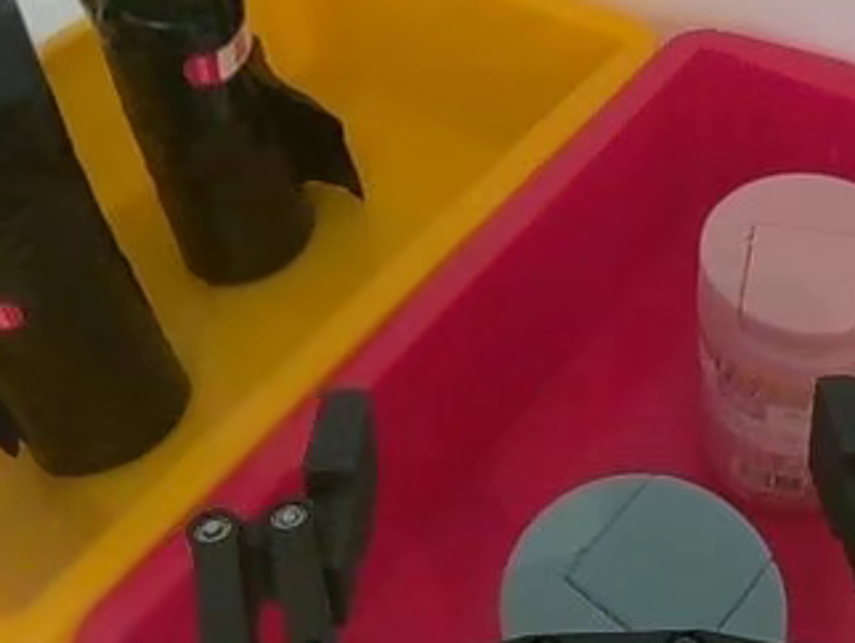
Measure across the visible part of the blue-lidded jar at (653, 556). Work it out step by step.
True size: about 4.6 cm
Edges: (511, 554), (774, 559)
Apparent size = sqrt((774 - 511)^2 + (559 - 554)^2) = 263 px
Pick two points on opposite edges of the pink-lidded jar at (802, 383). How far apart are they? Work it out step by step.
True size: about 8.5 cm
Edges: (796, 503), (815, 174)
Apparent size = sqrt((815 - 796)^2 + (503 - 174)^2) = 330 px
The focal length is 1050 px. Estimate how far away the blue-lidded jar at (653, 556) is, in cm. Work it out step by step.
Distance = focal length * true size / apparent size = 1050 * 4.6 / 263 = 18.4 cm
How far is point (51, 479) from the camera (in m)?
0.296
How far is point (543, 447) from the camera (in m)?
0.292
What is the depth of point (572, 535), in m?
0.186
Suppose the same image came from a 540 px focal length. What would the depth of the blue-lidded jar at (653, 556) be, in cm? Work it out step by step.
Distance = focal length * true size / apparent size = 540 * 4.6 / 263 = 9.4 cm
